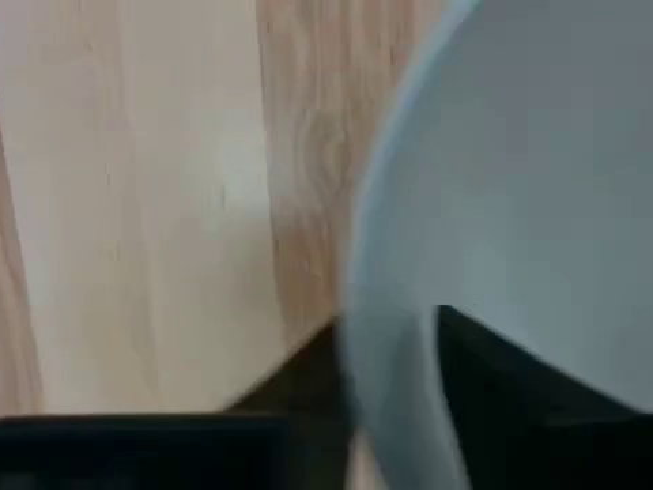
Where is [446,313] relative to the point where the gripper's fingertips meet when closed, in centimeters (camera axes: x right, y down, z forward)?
(0.9, -0.4, -1.0)

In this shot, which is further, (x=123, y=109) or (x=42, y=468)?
(x=123, y=109)

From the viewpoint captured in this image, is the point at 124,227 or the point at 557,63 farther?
the point at 124,227

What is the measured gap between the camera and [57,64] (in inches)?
6.26

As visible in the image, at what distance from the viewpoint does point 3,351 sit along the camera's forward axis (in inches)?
6.86

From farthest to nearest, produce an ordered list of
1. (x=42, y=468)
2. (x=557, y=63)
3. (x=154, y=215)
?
1. (x=154, y=215)
2. (x=557, y=63)
3. (x=42, y=468)

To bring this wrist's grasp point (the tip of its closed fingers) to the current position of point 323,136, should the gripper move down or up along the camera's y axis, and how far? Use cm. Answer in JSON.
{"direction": "up", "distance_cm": 5.8}

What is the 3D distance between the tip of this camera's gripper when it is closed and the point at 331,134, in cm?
7.6

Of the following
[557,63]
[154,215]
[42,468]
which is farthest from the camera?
[154,215]

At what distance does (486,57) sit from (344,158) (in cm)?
5.7

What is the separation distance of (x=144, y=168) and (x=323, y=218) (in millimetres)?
66

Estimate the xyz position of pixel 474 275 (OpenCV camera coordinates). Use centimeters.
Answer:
(5.0, 1.0, 14.4)

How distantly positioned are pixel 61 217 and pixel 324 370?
0.14 metres

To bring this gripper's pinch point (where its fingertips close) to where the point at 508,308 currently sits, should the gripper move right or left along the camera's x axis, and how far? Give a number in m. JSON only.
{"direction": "right", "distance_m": 0.044}

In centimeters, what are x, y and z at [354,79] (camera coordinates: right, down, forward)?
(1.0, -5.7, 15.1)

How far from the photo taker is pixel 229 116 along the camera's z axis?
0.16 meters

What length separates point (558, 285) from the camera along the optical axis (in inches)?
5.83

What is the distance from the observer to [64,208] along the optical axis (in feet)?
0.54

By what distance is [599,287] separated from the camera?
14.9cm

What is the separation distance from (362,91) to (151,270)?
99 millimetres

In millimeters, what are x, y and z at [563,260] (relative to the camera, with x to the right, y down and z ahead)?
(84, 5, 148)

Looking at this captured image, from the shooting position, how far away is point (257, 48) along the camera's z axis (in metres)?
0.15

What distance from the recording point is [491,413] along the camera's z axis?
0.07 metres

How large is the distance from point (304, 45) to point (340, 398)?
0.12 metres

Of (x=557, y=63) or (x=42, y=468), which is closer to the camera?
(x=42, y=468)

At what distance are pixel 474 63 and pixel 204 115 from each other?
9.3 cm

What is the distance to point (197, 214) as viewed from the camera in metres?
0.16
